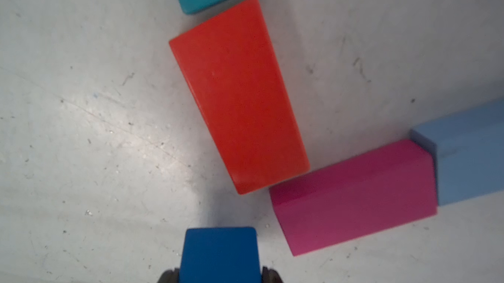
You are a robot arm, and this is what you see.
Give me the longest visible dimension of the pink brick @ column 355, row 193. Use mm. About 58 mm.
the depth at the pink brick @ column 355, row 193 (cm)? The camera is 9.4 cm from the pink brick @ column 355, row 193.
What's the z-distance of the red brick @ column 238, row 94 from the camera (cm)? That's 8.1 cm.
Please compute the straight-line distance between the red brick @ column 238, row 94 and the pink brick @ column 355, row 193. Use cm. 5.7 cm
